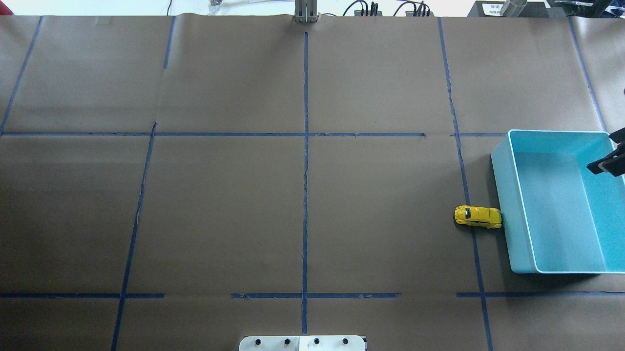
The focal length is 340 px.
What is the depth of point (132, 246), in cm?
79.1
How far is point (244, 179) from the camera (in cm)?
85.4
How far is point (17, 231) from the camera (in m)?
0.794
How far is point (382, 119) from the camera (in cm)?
91.7
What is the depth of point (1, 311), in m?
0.735
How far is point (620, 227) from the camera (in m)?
0.757
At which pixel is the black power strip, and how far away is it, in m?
(425, 10), 1.129 m
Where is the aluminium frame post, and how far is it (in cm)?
(305, 10), 99.0 cm
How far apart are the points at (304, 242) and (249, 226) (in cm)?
13.7
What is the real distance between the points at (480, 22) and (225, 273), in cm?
101.3
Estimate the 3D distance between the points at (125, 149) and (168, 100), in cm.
17.3
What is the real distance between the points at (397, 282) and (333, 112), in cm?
46.2
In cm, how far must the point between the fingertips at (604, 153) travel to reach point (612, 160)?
9.1
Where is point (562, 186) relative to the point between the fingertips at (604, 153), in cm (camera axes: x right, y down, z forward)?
8.2, 6.7, 21.7
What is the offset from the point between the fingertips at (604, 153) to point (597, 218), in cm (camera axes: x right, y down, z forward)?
14.3, 14.3, 18.7
